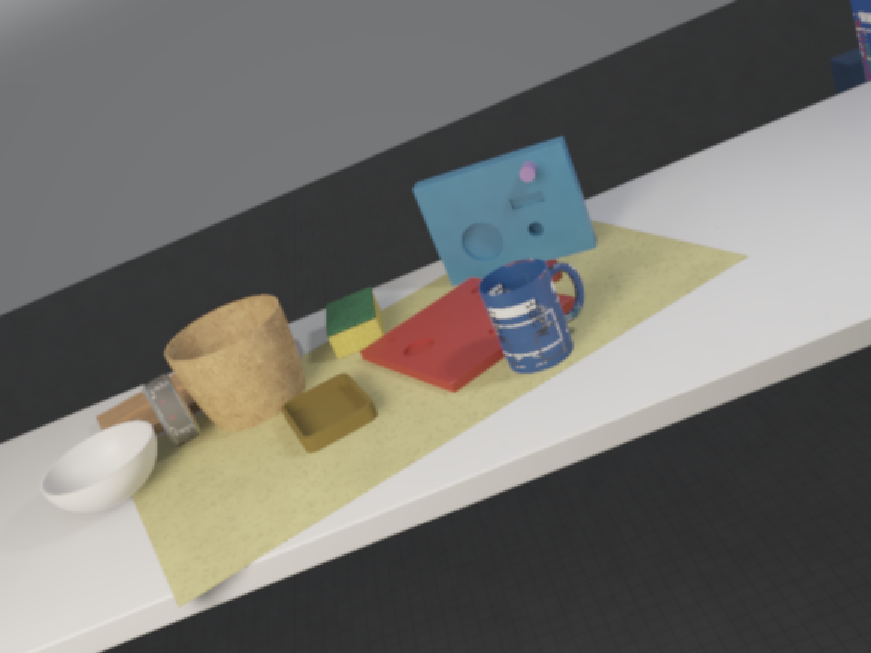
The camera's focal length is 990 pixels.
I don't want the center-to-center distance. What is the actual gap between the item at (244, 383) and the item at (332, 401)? 0.7 in
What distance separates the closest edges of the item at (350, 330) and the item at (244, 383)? 1.6 in
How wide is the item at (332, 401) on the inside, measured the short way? 3.0 in
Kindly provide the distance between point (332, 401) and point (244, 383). 4.0 in
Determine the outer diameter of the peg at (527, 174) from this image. 0.7 in
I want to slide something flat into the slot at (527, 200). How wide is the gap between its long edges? 0.6 in
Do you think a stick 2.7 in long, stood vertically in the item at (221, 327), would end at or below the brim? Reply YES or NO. YES
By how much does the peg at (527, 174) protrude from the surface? 0.8 in
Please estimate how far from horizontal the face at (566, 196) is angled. 90°
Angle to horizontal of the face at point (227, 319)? 88°
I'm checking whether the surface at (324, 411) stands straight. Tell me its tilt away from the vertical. 90°
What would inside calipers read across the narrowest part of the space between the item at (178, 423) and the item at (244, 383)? 0.3 in
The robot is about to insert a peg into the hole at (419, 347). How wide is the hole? 1.5 in
